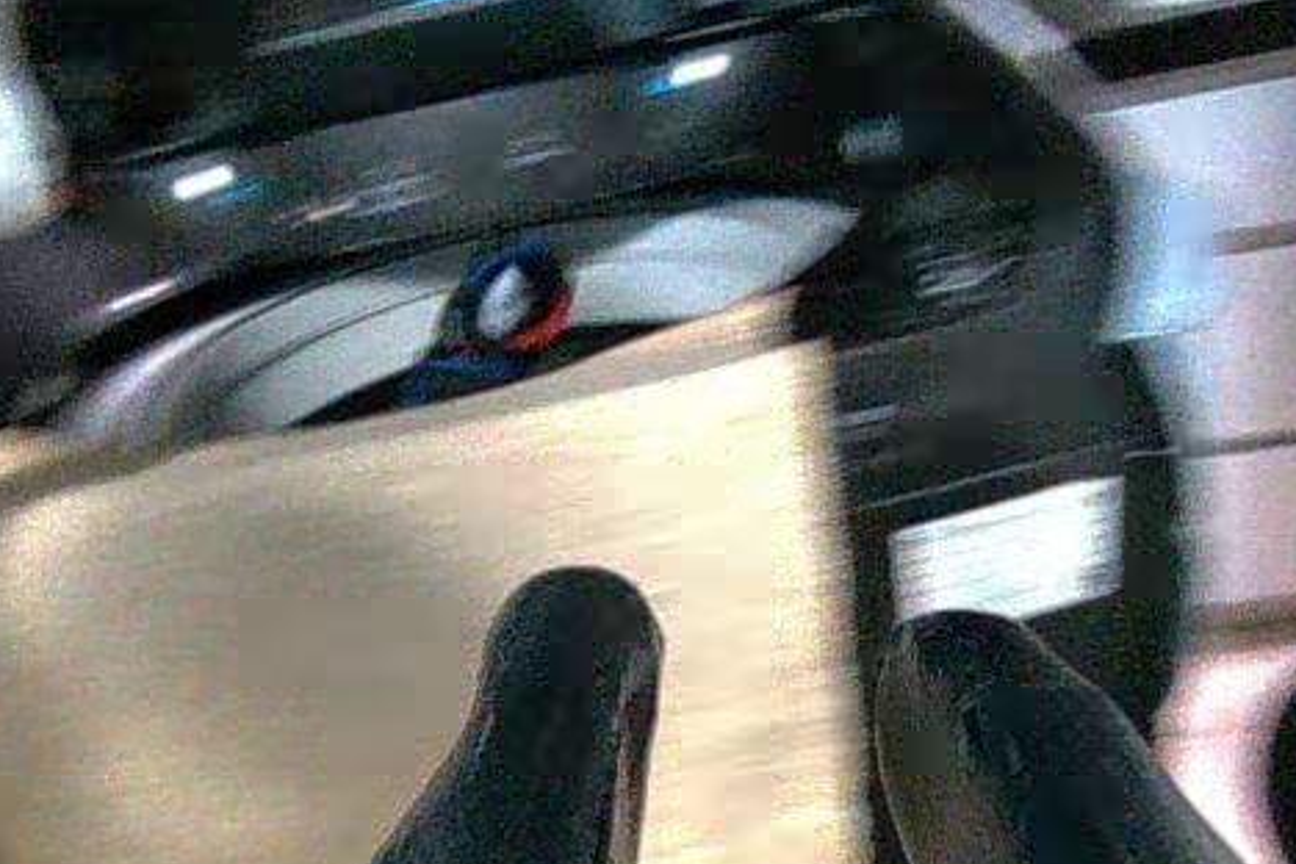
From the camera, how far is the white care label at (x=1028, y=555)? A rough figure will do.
33 cm
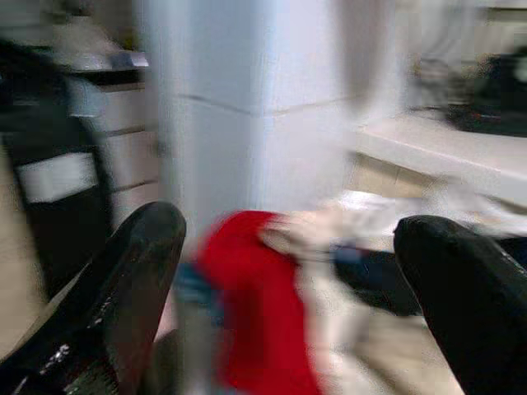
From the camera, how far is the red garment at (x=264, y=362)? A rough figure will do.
21 cm
